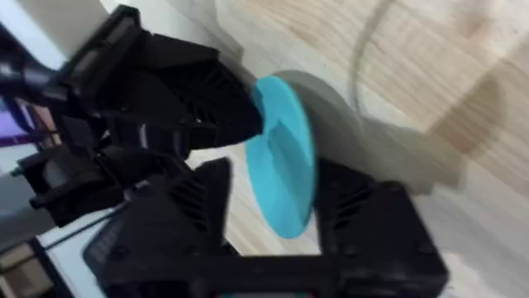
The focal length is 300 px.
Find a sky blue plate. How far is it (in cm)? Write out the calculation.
Position in the image: (279, 150)
Endpoints: (272, 76), (288, 237)
Size in pixels = sqrt((288 - 272)^2 + (237 - 76)^2) = 162 px
Actual size: about 10.9 cm
Distance = focal length * actual size / size in pixels = 300 * 10.9 / 162 = 20.2 cm
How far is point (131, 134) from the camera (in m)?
0.191
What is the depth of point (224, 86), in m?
0.224
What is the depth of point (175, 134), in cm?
18.6
